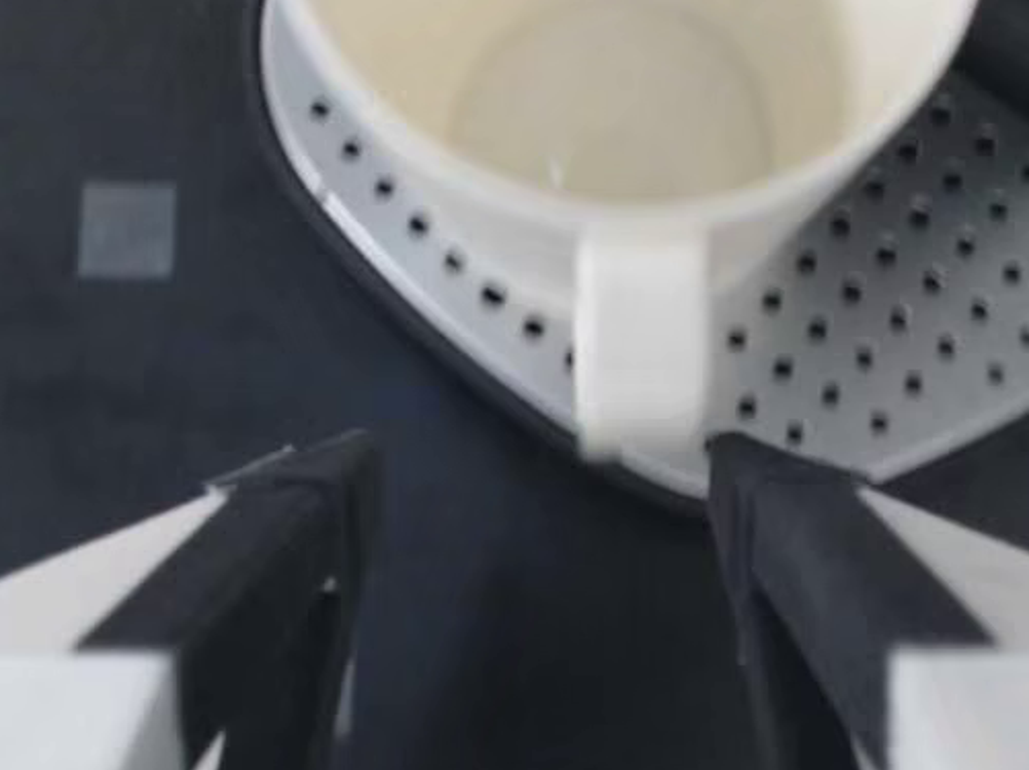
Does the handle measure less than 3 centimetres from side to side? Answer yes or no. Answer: yes
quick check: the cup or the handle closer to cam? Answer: the handle
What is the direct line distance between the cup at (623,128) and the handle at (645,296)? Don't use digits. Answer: nine centimetres
